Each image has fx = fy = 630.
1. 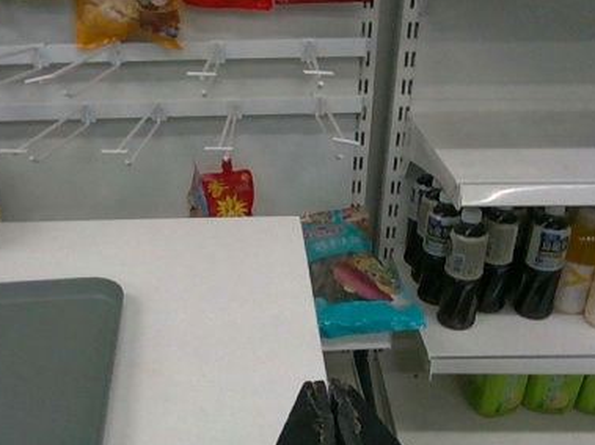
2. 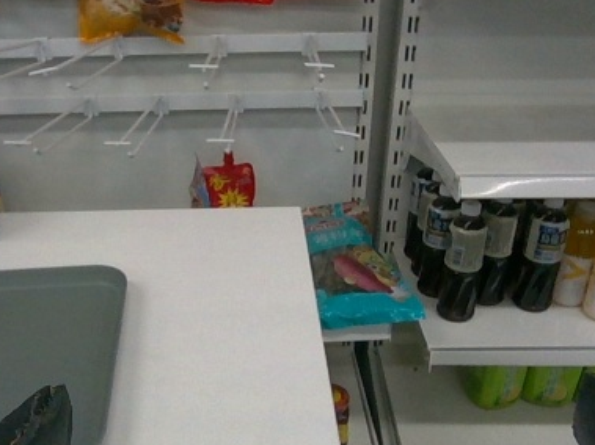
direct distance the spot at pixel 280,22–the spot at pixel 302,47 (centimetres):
5.4
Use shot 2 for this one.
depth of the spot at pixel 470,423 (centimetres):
119.7
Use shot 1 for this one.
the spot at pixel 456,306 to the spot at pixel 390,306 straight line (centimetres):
14.6
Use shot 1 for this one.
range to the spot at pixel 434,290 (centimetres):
107.8
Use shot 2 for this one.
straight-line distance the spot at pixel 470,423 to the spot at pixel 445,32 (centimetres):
71.9
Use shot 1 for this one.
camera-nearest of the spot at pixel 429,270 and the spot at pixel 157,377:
spot at pixel 157,377
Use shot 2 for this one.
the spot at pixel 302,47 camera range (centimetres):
108.1
